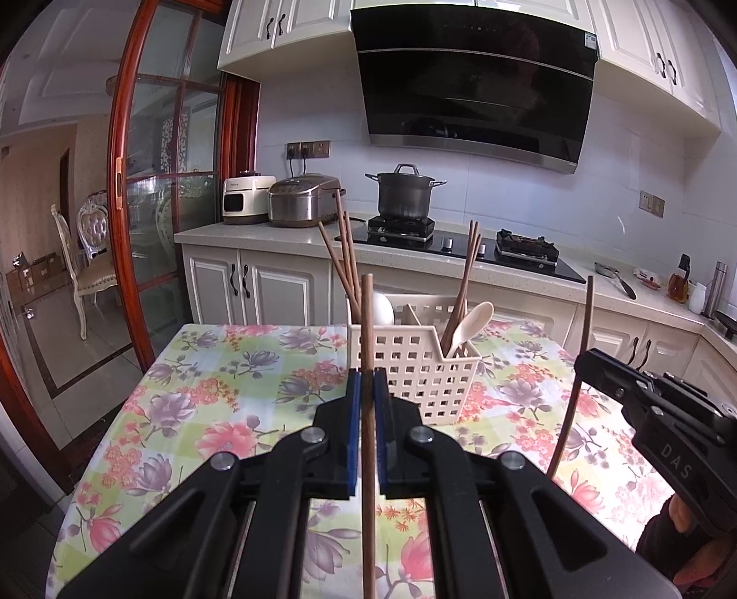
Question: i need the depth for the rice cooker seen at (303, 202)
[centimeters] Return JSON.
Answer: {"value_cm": 107.6}

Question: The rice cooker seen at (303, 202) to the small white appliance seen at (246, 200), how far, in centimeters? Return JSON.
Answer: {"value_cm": 30.7}

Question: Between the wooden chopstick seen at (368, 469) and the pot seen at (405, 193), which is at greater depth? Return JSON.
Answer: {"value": "pot"}

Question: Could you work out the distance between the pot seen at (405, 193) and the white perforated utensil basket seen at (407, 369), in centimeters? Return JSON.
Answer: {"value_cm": 78.7}

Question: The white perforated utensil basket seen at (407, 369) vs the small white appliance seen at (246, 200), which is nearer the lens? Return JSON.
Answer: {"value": "white perforated utensil basket"}

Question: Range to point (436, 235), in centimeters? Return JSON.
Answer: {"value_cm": 111.3}

